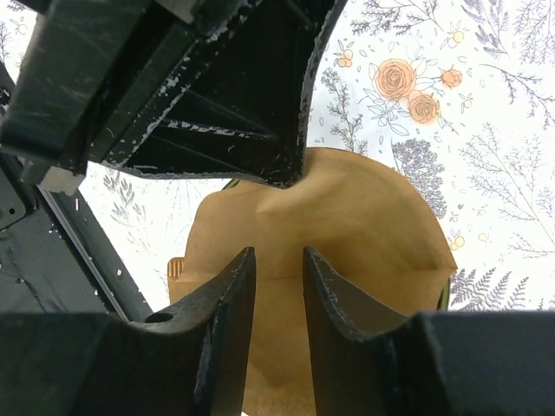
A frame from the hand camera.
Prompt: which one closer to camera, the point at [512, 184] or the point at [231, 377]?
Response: point at [231, 377]

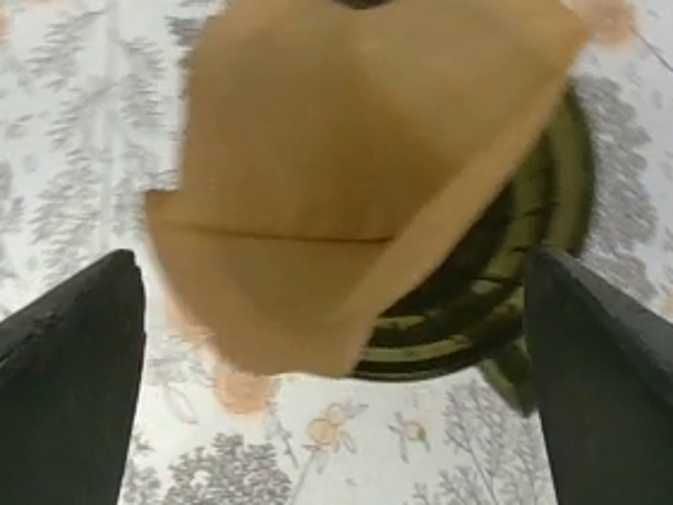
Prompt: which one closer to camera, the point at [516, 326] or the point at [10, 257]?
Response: point at [516, 326]

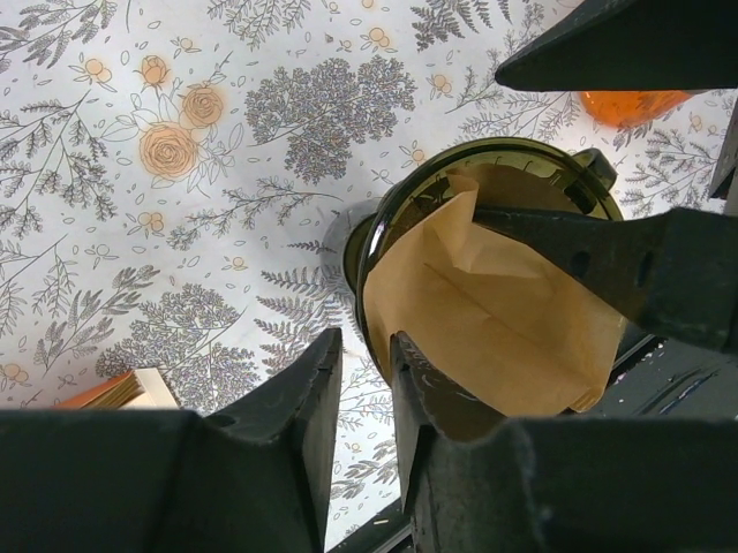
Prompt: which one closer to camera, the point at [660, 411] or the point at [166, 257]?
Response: point at [166, 257]

